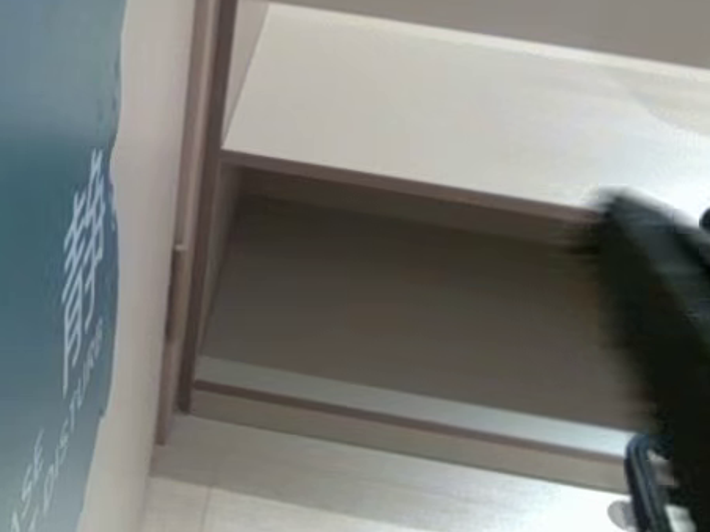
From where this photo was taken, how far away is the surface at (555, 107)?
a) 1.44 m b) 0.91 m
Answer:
a
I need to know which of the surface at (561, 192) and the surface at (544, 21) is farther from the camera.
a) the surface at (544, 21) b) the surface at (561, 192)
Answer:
a
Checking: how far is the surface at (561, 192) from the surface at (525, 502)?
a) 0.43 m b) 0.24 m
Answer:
a
